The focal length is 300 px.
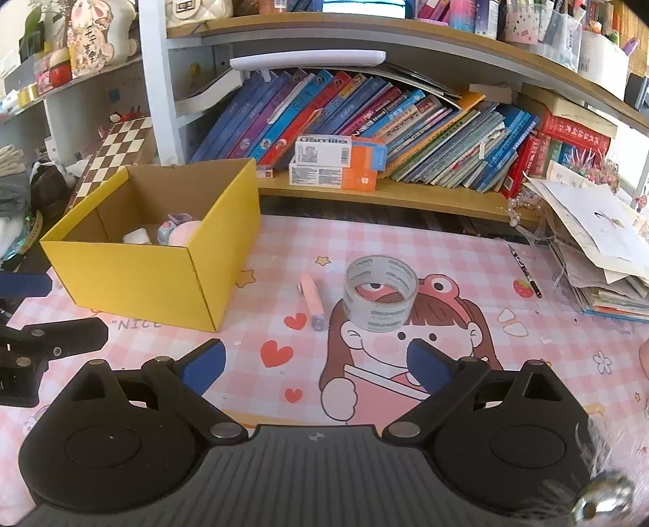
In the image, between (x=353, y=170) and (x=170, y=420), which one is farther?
(x=353, y=170)

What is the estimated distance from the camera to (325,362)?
0.30 m

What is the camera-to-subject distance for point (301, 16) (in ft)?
1.01

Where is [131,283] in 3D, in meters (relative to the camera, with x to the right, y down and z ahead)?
(-0.194, 0.014, 0.281)

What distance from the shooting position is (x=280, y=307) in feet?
1.16

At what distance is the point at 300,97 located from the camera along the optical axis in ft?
1.49

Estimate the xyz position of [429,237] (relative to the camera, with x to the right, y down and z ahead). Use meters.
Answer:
(0.188, -0.053, 0.464)

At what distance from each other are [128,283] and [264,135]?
0.36 metres

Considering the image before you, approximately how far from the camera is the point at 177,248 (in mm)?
243

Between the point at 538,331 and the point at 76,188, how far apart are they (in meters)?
0.81

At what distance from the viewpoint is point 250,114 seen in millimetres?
483

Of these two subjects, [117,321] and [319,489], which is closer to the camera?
[319,489]

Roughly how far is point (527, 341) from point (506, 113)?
0.42m

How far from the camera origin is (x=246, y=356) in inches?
11.86

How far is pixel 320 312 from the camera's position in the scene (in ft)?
1.04

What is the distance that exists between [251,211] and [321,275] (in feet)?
0.44

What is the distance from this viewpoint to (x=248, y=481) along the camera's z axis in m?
0.04

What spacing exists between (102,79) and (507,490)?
105.0 centimetres

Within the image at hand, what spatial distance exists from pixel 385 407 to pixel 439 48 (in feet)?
1.79

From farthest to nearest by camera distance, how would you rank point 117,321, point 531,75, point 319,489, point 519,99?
point 519,99, point 531,75, point 117,321, point 319,489

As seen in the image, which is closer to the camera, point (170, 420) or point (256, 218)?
point (170, 420)

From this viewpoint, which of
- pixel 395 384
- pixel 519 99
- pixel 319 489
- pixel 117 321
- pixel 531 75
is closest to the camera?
pixel 319 489

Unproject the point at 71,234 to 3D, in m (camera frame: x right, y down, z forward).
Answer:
(-0.333, -0.049, 0.315)
